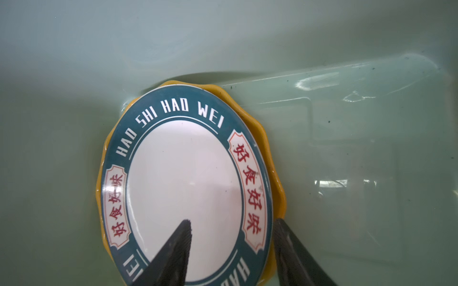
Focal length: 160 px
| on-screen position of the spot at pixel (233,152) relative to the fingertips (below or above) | Above. |
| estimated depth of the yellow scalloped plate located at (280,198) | 4.6 inches. |
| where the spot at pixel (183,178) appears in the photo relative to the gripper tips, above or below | Above. |
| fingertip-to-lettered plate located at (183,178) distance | 2.8 inches. |
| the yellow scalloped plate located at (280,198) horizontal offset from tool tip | Right: 1.4 inches. |
